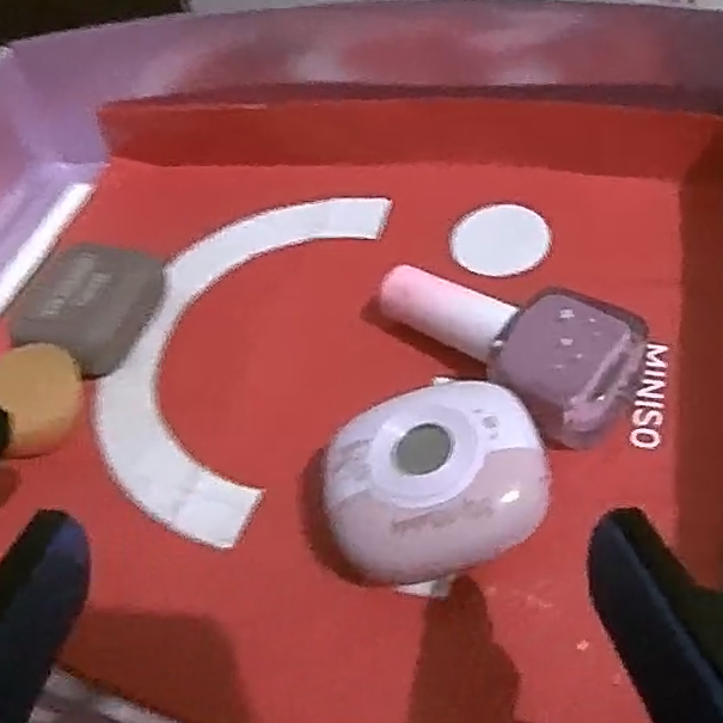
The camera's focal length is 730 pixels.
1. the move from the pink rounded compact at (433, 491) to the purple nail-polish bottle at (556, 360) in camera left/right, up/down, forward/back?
Right: 3.4 centimetres; up: 2.7 centimetres; forward: 2.5 centimetres
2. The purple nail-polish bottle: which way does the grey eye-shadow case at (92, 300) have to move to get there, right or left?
Right
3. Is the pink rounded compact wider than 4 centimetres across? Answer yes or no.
Yes
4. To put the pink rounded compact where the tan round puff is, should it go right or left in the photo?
Left
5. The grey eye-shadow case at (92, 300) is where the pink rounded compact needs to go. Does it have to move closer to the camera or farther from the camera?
Farther
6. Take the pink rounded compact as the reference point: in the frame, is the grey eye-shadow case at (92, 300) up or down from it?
Up
